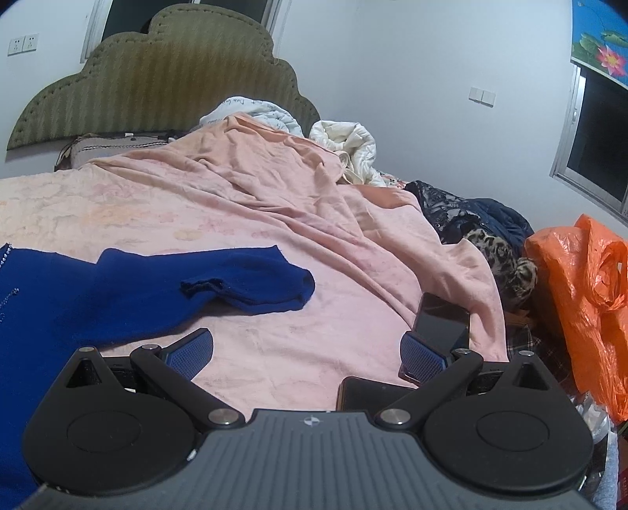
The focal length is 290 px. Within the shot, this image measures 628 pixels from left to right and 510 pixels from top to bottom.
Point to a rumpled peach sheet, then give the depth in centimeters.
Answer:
(294,188), 61.9 centimeters

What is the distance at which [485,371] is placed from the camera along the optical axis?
0.077 metres

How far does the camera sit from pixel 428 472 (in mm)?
39

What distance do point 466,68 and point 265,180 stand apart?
1.744 m

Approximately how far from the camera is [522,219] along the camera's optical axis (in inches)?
25.48

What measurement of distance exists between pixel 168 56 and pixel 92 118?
1.669ft

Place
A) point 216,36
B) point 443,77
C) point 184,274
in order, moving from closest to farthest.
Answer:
1. point 184,274
2. point 216,36
3. point 443,77

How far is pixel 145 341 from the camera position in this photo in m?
0.216

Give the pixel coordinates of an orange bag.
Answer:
[585,298]

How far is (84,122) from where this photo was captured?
981 mm

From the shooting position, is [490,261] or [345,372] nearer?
[345,372]

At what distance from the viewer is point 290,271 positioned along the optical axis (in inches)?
13.05

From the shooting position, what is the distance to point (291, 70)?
5.559ft

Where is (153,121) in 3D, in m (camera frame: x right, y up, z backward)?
(-0.842, 0.764, -1.269)

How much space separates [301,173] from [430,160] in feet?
4.866

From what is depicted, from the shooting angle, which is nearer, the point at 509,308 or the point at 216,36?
the point at 509,308

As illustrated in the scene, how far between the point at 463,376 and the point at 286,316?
234 mm

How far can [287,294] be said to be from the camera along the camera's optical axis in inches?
12.32

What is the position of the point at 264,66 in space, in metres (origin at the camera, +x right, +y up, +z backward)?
(-0.292, 1.263, -1.546)
